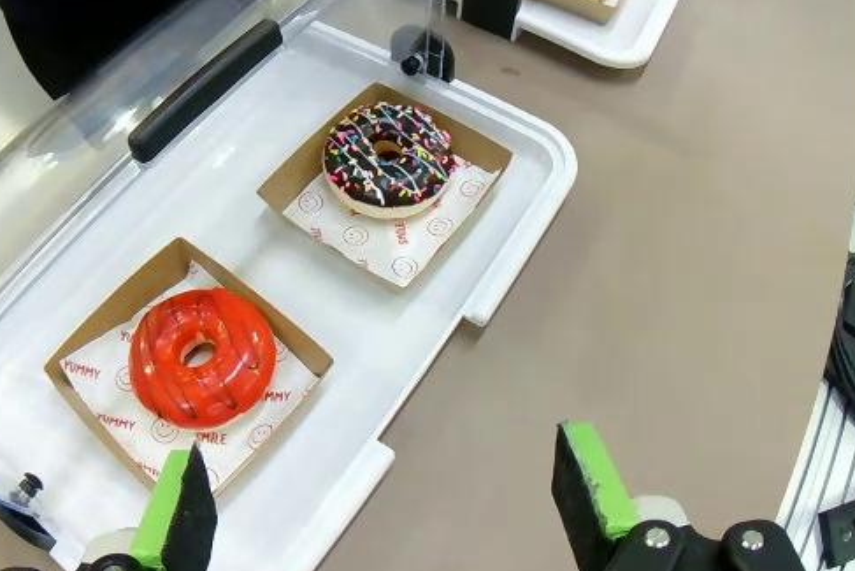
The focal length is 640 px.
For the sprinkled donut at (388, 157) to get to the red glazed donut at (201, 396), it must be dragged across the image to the left.
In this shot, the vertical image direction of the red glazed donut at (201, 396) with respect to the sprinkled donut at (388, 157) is down.
